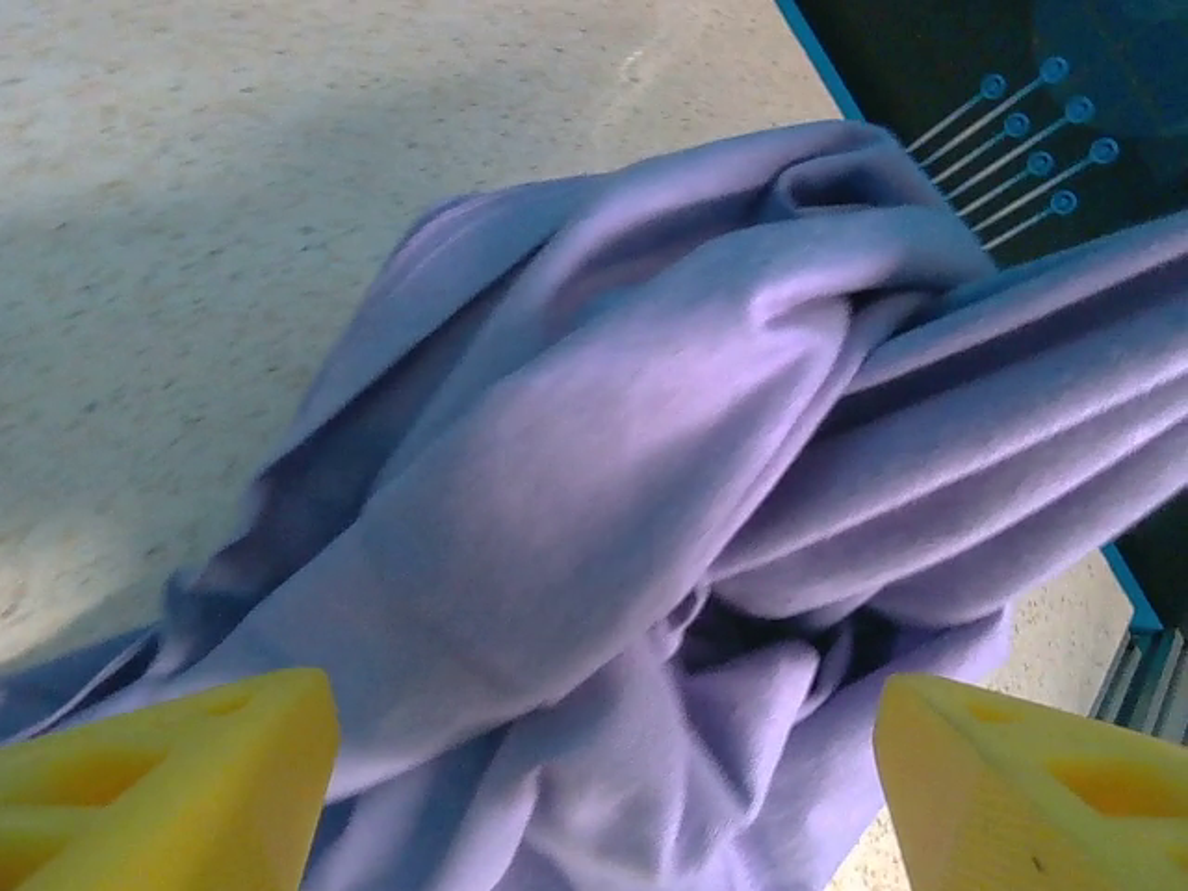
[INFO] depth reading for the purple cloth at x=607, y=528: 0.119 metres
